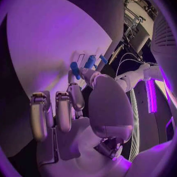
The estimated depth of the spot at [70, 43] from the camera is 8.4 centimeters.
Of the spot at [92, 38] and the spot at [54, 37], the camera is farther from the spot at [92, 38].
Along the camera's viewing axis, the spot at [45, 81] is 8.7 centimeters out.
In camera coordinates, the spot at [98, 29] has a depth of 11.3 centimeters.
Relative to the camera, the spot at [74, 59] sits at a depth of 11.9 centimeters.
